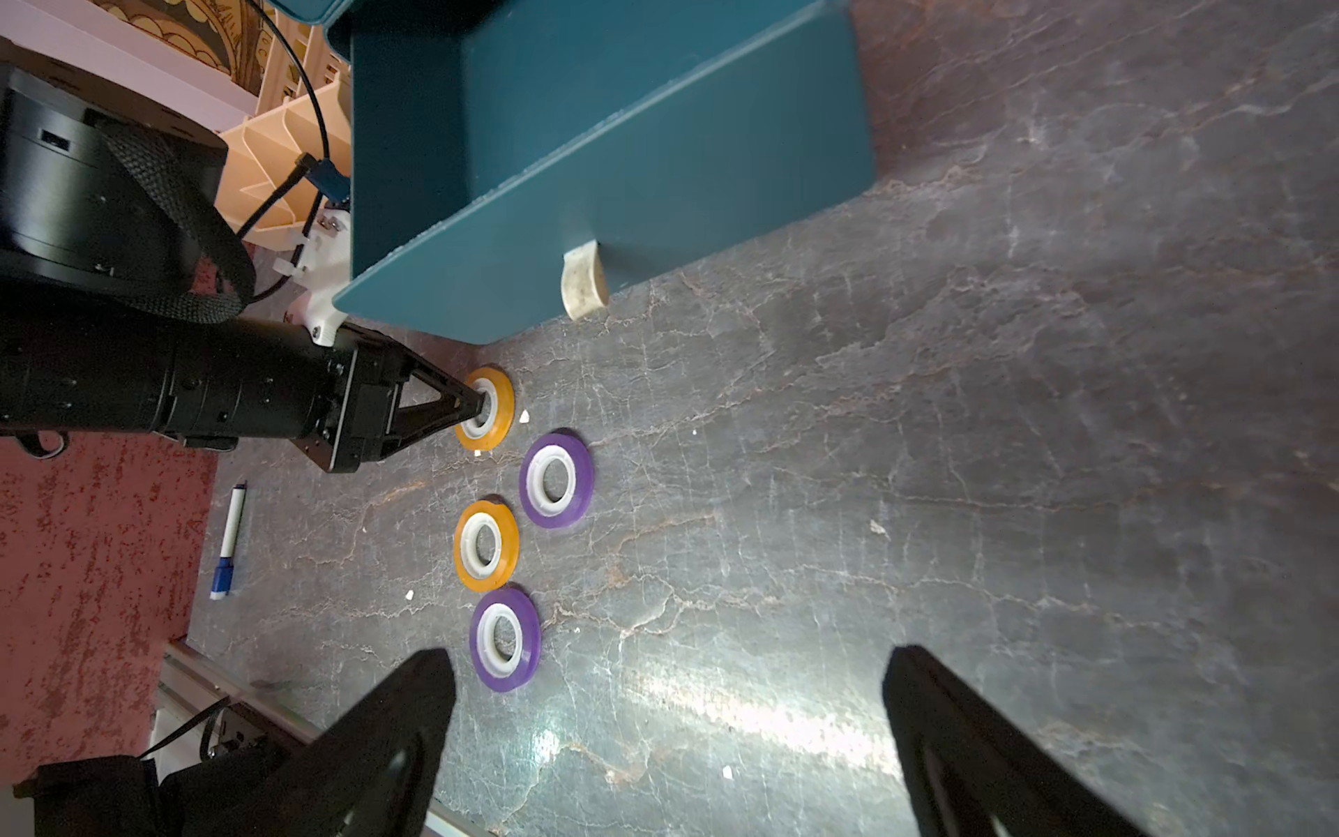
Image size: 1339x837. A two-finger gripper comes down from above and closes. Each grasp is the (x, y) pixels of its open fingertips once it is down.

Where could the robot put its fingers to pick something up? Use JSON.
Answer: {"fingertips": [[554, 548], [562, 416]]}

